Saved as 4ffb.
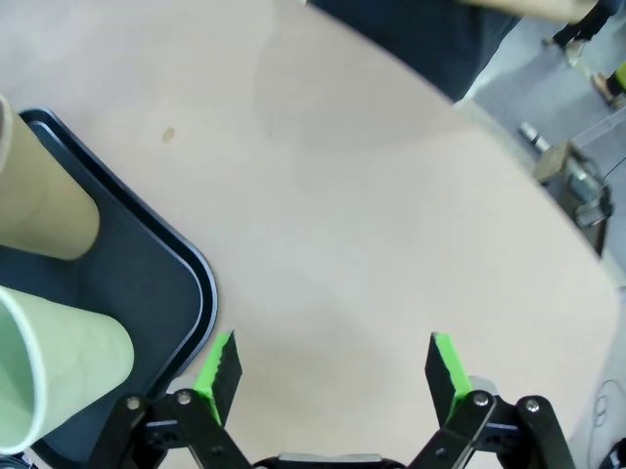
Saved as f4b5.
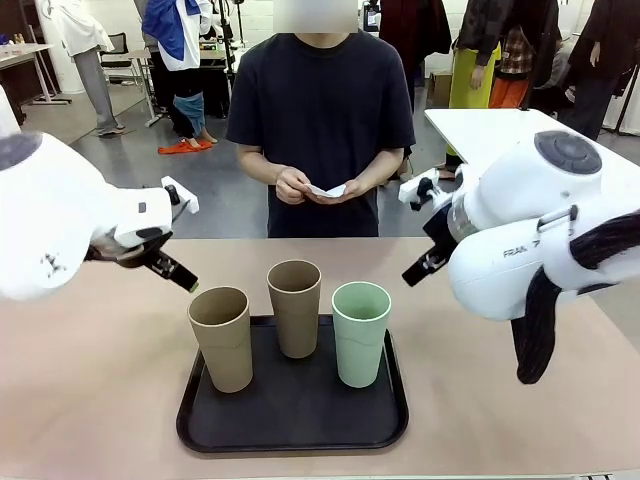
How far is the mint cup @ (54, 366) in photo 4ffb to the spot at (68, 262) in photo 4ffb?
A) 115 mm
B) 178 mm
B
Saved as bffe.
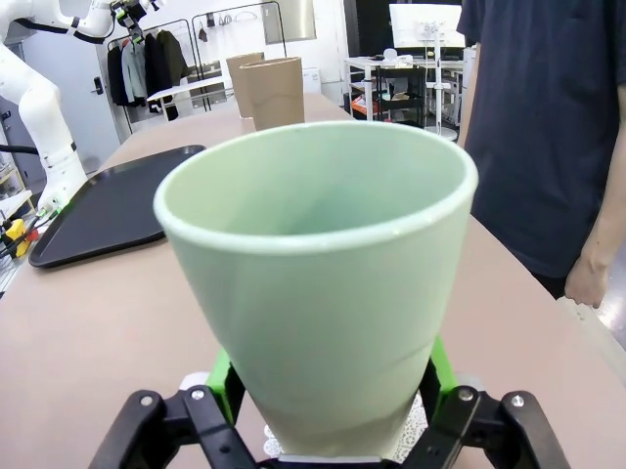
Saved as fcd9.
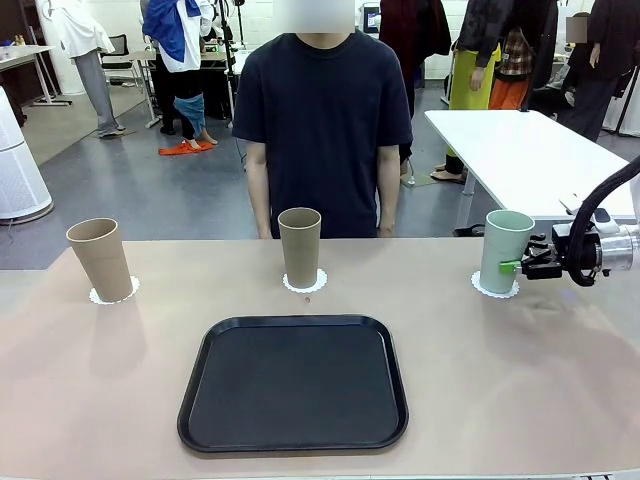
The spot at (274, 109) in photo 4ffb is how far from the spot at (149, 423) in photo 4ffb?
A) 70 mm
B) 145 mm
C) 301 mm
C
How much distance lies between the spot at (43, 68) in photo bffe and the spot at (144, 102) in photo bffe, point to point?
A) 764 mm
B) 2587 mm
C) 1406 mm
C
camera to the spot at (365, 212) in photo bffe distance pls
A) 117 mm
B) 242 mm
A
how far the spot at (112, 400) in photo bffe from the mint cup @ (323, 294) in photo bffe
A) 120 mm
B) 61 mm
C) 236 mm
C
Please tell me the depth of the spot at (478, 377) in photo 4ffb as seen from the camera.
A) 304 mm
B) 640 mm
A
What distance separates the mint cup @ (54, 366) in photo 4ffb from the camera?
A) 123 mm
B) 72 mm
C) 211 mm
A
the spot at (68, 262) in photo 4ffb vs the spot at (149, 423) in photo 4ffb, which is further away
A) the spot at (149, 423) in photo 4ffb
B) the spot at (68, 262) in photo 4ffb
B
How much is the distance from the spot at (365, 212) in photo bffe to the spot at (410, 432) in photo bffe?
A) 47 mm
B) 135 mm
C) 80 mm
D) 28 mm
B
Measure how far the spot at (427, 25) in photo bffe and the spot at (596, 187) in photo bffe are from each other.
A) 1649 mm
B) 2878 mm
B
